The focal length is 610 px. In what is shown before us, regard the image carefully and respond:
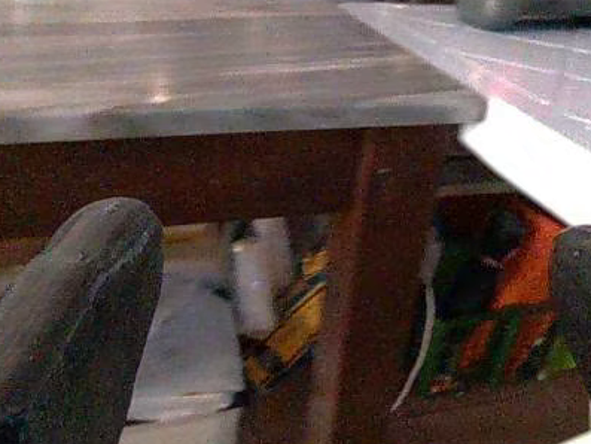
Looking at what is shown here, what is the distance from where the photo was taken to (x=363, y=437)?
57.8 cm

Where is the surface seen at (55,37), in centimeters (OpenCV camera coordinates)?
(-17.2, -13.3, 43.5)

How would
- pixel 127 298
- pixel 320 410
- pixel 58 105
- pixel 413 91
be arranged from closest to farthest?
pixel 127 298, pixel 58 105, pixel 413 91, pixel 320 410

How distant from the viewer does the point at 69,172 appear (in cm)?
37.2

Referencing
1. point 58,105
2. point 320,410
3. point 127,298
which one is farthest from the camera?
point 320,410

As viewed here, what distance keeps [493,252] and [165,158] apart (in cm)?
66.9

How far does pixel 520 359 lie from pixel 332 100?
0.843 meters

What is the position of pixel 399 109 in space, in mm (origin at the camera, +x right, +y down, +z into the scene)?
(66, -71, 377)

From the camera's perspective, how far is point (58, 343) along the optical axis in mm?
66

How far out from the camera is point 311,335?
912mm

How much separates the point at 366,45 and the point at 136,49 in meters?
0.182

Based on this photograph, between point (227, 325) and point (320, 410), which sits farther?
point (227, 325)

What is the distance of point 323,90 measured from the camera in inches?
14.91

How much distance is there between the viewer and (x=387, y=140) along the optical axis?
41.4cm

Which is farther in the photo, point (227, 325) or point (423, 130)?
point (227, 325)

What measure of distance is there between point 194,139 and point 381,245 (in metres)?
0.165

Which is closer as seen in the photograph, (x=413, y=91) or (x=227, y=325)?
(x=413, y=91)

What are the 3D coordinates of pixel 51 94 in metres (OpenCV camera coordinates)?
(-0.135, -0.071, 0.337)

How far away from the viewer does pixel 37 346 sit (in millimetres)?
64

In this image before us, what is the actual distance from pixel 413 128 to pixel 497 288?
611 mm

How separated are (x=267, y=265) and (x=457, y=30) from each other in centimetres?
51.1

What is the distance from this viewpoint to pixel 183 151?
15.17 inches

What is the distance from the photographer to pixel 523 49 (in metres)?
0.525
